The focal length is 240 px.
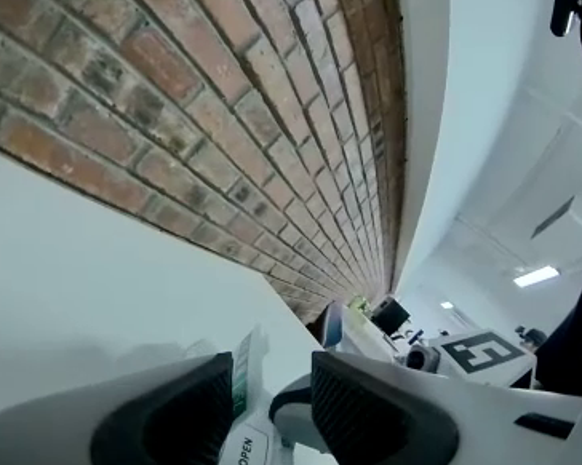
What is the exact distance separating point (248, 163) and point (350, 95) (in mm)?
307

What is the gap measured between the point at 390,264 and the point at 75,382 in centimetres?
281.7

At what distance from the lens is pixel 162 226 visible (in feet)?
1.348

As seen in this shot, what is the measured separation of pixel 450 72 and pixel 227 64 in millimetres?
509

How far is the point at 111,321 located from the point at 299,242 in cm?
66.9

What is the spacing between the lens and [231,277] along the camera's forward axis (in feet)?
1.759

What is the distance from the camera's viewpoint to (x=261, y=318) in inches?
19.07

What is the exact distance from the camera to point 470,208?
3.316 meters

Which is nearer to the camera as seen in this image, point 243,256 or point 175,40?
point 175,40

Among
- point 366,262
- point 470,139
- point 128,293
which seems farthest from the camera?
point 366,262

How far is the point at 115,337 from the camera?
0.173 m

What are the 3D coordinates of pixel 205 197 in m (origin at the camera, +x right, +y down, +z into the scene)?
(-0.163, -0.069, 0.442)

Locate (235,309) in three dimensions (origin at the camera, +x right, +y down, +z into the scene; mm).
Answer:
(-102, 143, 428)

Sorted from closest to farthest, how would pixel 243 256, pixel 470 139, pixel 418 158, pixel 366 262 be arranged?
pixel 243 256
pixel 418 158
pixel 470 139
pixel 366 262

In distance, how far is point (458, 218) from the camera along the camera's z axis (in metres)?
3.852

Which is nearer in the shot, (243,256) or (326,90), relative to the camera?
(326,90)

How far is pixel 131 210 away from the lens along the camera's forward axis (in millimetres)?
349

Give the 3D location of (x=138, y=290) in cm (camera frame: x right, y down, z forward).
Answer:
(-17.9, 6.7, 24.7)

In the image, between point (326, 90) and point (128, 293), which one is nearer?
point (128, 293)

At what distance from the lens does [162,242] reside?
1.280ft

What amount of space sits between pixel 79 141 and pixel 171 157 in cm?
13.9

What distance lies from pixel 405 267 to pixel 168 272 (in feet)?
8.869

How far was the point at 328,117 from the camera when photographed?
1.752 ft
